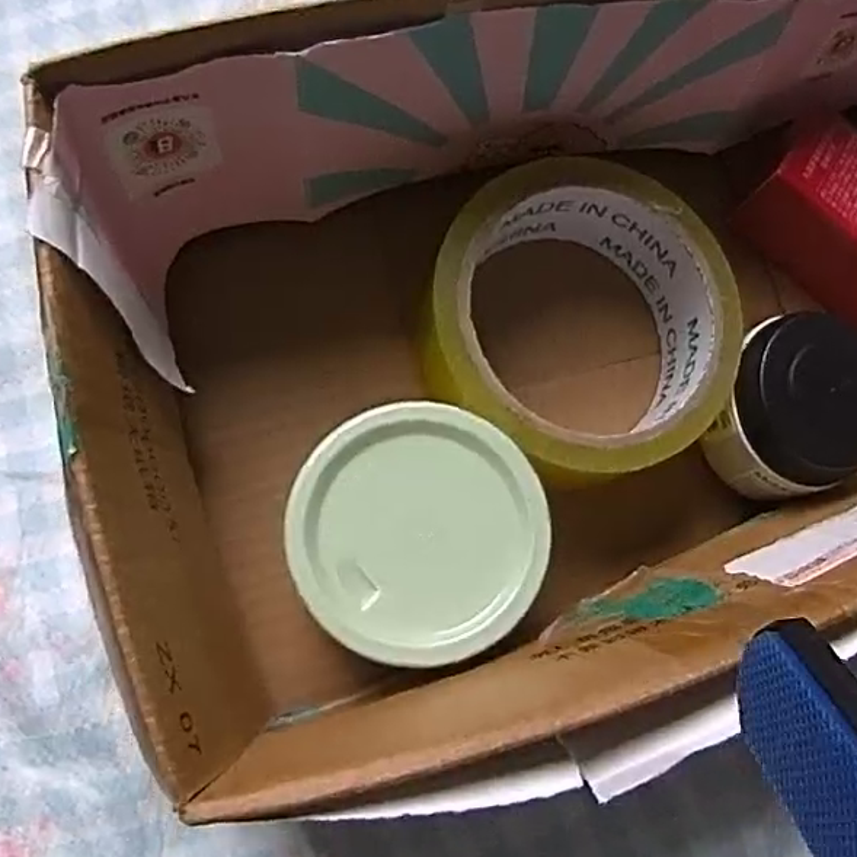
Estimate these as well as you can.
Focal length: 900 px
Operator: Which is true of the yellow tape roll compared with the cardboard box near (672, 699): it is farther from the camera, or it is closer to the camera?
Robot: Farther
Operator: Does the black-lidded jar near (814, 403) have to move left or right to be centred horizontally in the picture?
Robot: Left
Operator: Camera directions only: what left/right, up/down and forward/back move takes the yellow tape roll near (585, 320) to the black-lidded jar near (814, 403)?
Robot: Right: 6.2 centimetres, then down: 2.7 centimetres, then back: 4.4 centimetres
Operator: From the camera's view, to reach the cardboard box near (672, 699), which way must the black-lidded jar near (814, 403) travel horizontally?
Robot: Left
